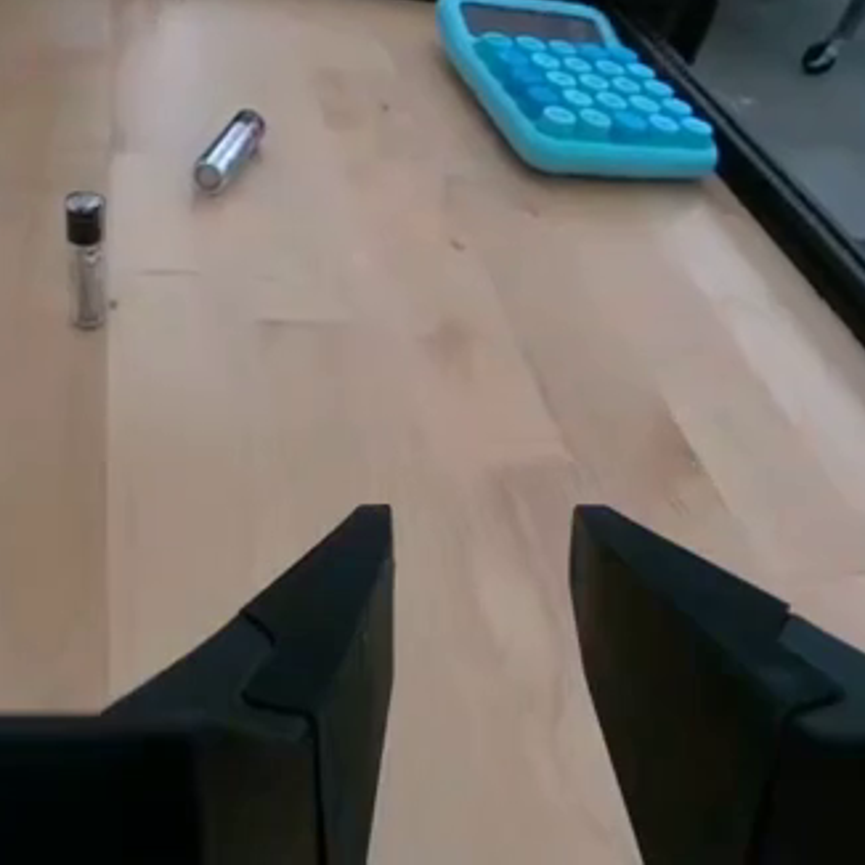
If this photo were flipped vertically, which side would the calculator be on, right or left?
right

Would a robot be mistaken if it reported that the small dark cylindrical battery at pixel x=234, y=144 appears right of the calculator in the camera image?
yes

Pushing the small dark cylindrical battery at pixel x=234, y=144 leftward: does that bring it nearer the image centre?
no

